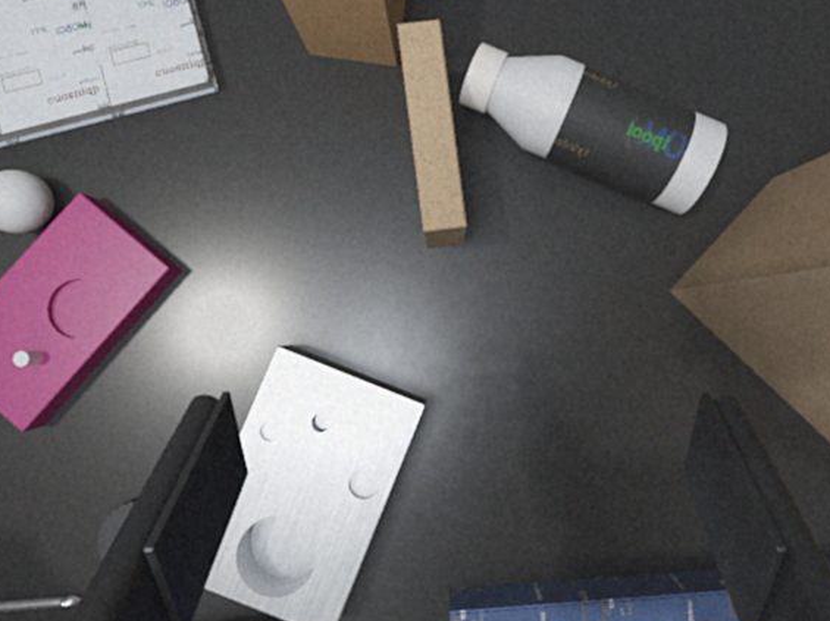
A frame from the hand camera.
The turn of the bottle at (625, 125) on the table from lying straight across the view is 23°.
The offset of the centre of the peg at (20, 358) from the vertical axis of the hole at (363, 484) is 6.5 inches.
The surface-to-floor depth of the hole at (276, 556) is 0.9 inches.
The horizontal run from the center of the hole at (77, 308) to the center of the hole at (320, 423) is 5.0 inches.
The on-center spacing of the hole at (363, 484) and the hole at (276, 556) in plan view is 2.0 inches.
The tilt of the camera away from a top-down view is 3°.
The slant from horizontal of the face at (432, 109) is 0°.
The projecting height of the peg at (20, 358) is 0.4 inches.
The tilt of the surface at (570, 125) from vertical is 59°.
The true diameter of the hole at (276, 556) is 1.4 inches.
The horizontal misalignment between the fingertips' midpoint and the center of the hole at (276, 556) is 4.6 inches.
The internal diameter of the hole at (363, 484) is 0.6 inches.
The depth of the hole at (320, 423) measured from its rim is 0.5 inches.
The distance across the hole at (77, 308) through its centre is 1.1 inches.
